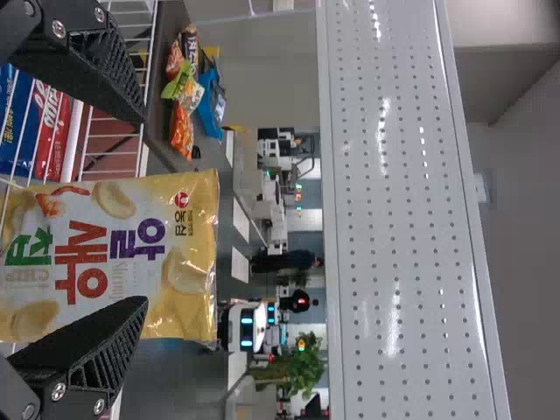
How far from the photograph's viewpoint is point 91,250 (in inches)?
13.18

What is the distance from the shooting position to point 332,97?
1.522ft

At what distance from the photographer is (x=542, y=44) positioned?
175.3cm

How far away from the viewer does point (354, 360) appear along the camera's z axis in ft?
1.24

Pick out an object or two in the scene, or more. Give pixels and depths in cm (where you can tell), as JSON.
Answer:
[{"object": "perforated panel", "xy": [395, 210], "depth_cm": 41.9}, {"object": "blue-and-red package", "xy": [26, 131], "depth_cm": 41.6}, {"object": "leafy plant", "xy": [302, 363]}, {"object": "yellow snack bag", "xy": [131, 249], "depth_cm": 34.2}]

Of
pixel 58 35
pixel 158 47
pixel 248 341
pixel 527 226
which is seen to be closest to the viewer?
pixel 58 35

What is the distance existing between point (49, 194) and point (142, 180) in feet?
0.30

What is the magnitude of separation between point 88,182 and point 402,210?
35.7cm

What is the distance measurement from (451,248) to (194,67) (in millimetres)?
1383

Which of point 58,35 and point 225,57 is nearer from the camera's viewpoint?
point 58,35

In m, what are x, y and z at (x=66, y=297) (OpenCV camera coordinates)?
(-0.209, 0.086, 0.327)

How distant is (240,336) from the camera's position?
4.07 m

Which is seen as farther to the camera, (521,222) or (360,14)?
(521,222)

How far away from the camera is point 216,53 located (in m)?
1.88

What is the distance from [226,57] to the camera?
1906 mm

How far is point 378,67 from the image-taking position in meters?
0.47

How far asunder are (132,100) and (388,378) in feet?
1.22

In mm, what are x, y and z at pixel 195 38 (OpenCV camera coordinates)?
(-373, -716, 1446)
